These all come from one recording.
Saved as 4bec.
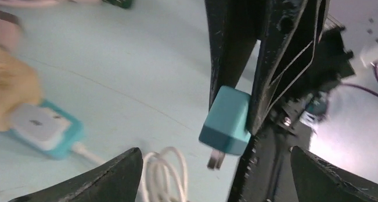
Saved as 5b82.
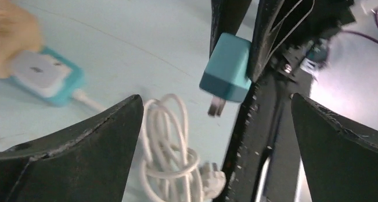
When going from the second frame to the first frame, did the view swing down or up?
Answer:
up
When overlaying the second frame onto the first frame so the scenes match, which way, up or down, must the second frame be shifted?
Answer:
down
